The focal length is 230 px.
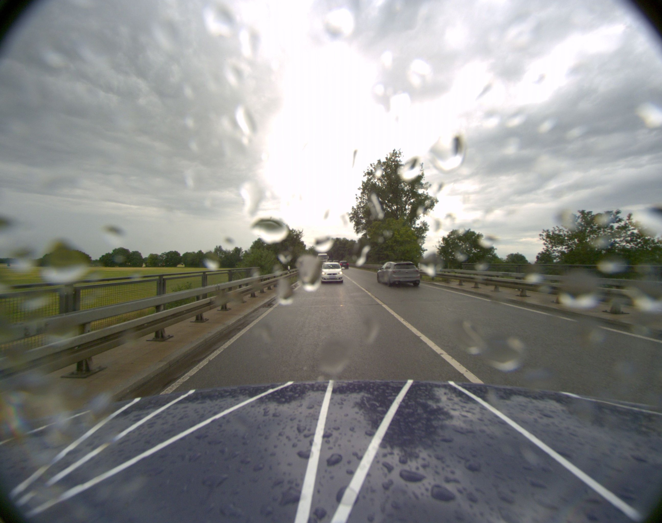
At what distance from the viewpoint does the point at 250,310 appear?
311 inches

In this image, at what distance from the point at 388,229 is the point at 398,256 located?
486 cm

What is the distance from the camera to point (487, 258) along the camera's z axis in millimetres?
44301

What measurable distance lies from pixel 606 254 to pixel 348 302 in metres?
30.9

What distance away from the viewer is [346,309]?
325 inches

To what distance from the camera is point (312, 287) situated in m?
15.1

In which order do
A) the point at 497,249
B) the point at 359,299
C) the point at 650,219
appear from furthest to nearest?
the point at 497,249
the point at 650,219
the point at 359,299

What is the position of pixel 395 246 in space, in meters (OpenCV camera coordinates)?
(10.56, -2.96, 39.08)

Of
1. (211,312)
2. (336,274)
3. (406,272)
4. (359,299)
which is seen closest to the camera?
(211,312)

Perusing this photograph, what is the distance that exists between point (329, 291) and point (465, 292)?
673cm

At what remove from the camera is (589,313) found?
641 centimetres

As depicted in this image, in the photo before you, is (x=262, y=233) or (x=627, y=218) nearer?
(x=627, y=218)

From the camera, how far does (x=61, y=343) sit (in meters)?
2.79

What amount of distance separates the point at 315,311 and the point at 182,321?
3904 mm

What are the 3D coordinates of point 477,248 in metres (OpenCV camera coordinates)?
(28.24, -3.10, 45.33)

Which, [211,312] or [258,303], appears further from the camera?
[258,303]

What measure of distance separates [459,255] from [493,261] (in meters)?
6.23

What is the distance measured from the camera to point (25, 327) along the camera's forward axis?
18.0 m

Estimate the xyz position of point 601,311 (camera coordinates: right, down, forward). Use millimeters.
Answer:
(7696, 1356, 6647)

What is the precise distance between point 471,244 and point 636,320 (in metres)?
43.9

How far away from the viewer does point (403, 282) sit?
37.1ft

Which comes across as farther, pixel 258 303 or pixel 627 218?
pixel 627 218

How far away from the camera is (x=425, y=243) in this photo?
54044mm
